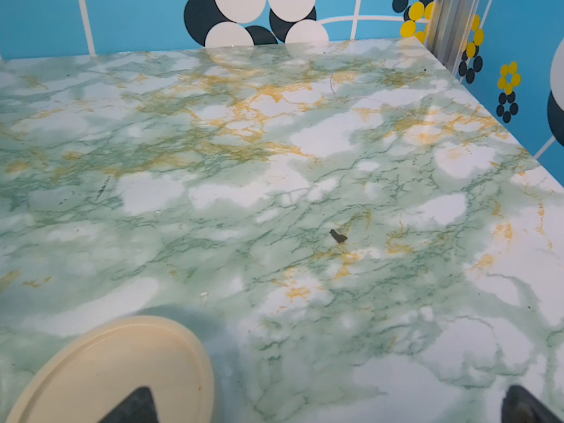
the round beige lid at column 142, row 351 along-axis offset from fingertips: 5.4 centimeters
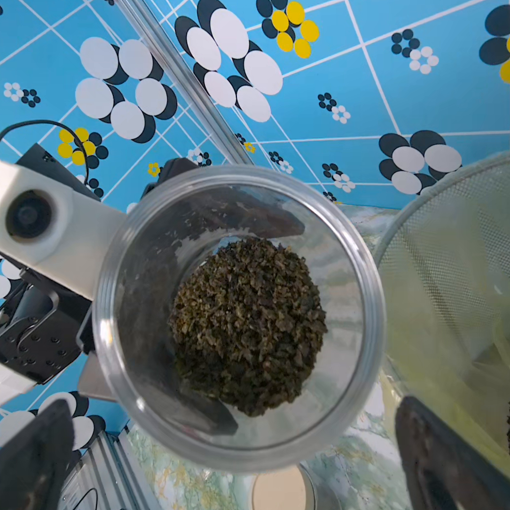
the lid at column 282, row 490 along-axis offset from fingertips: 15.8 centimeters
